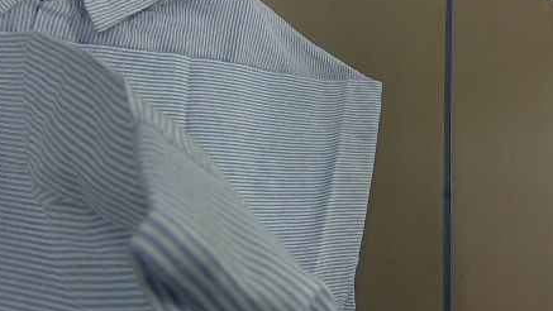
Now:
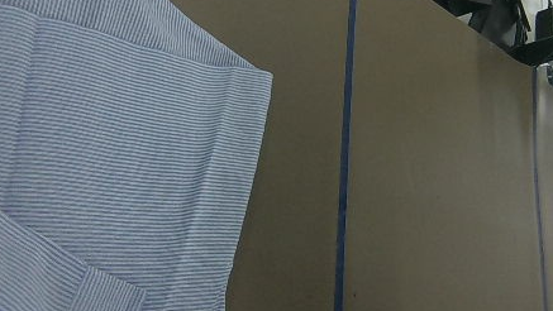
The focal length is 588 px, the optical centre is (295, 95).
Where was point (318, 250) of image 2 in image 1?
[428, 238]
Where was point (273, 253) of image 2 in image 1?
[390, 243]
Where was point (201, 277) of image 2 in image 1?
[334, 270]
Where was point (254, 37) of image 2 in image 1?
[363, 48]
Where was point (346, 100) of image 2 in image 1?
[446, 96]
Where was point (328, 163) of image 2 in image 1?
[433, 158]
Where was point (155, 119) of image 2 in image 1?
[287, 135]
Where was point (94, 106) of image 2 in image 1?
[239, 131]
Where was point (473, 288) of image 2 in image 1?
out of view
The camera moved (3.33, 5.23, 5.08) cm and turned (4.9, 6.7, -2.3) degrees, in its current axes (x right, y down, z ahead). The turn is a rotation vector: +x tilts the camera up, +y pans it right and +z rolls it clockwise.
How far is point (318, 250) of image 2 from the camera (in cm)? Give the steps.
Match in image 1: (428, 238)
Lens distortion: small
Without the rotation = (428, 238) rotated by (-4.9, -6.7, 2.3) degrees = (353, 293)
Disparity in y = 293 - 250 = 43 px
Pixels from centre = 293 - 95 = 198 px
Depth = (focal length * move down - pixels from centre * move ahead) / disparity = (588 * 5.23 - 198 * 5.08) / 43 = (3075.24 - 1005.84) / 43 = 2069.4 / 43 = 48.1 cm
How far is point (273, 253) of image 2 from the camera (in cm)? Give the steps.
Match in image 1: (390, 243)
Lens distortion: small
Without the rotation = (390, 243) rotated by (-4.9, -6.7, 2.3) degrees = (315, 298)
Disparity in y = 298 - 253 = 45 px
Pixels from centre = 298 - 95 = 203 px
Depth = (focal length * move down - pixels from centre * move ahead) / disparity = (588 * 5.23 - 203 * 5.08) / 45 = (3075.24 - 1031.24) / 45 = 2044 / 45 = 45.4 cm
